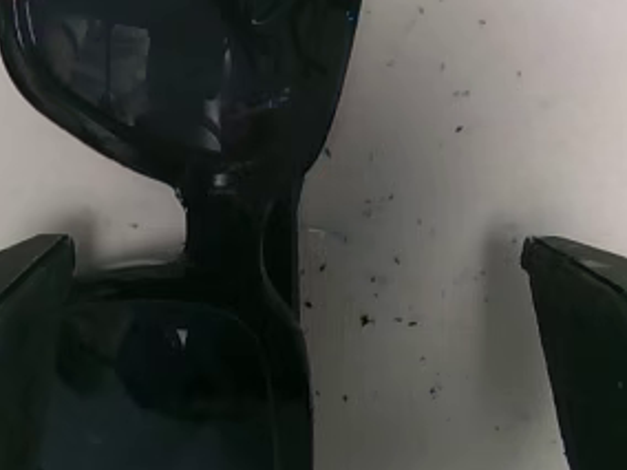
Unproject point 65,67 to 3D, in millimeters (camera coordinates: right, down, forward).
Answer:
(-35, -24, 118)

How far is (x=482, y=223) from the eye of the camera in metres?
0.151

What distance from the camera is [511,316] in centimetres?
15.8

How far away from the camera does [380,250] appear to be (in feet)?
0.489

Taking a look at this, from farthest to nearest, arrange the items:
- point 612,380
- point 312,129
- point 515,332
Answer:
point 515,332
point 312,129
point 612,380

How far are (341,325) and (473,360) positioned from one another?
26 millimetres

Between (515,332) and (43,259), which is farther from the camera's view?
(515,332)

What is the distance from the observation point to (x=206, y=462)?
0.464 ft

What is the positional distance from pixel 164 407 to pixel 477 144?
66mm

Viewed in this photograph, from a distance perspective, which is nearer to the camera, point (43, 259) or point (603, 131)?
point (43, 259)

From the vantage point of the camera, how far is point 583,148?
0.149m

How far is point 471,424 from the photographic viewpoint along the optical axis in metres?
0.166

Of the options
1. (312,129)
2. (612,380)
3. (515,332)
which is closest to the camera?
(612,380)

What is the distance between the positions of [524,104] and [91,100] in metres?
0.069

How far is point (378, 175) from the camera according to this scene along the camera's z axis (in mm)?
144

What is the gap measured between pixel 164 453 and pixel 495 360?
61 mm

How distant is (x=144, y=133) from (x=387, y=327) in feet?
0.191

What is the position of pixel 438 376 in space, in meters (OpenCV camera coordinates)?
(0.022, 0.025, 0.160)

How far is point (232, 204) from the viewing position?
12.7 centimetres

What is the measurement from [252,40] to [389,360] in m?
0.065

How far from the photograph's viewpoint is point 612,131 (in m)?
0.149

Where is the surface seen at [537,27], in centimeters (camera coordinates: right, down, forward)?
(3.5, -3.3, 14.0)

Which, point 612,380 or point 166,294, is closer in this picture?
point 612,380
